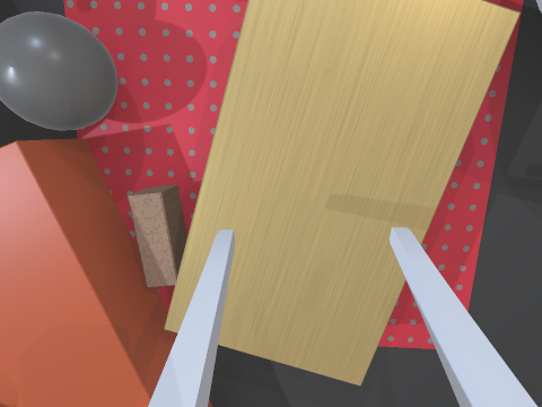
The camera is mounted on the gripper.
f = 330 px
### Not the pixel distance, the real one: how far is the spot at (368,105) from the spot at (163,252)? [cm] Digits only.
13

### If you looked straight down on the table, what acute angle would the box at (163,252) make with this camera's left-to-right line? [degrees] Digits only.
83

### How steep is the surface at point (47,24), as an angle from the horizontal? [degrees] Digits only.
52

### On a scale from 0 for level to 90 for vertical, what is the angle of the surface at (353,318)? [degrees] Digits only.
0

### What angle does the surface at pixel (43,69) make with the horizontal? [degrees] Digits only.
23

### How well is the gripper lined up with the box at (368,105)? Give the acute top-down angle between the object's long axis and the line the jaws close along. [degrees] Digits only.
72

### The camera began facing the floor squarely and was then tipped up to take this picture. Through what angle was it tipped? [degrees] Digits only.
13

